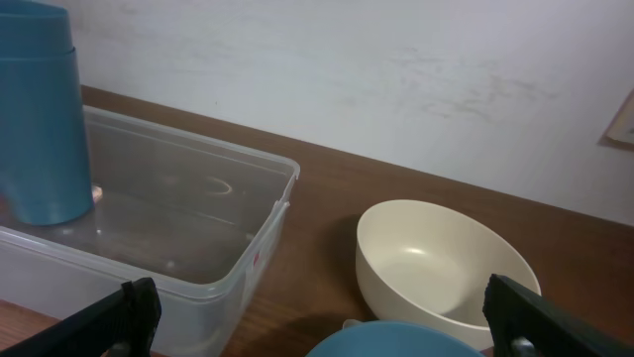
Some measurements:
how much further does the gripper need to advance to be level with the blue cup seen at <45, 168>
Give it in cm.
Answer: 19.8 cm
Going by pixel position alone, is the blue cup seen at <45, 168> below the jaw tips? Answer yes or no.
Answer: No
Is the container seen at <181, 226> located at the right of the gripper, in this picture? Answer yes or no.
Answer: No
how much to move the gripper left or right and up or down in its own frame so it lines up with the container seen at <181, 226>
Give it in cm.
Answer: Left 15.3 cm, down 13.2 cm
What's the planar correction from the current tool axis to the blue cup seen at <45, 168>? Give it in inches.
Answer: Left 9.9 in, down 1.7 in
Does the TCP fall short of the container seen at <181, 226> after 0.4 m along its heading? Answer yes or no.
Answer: No
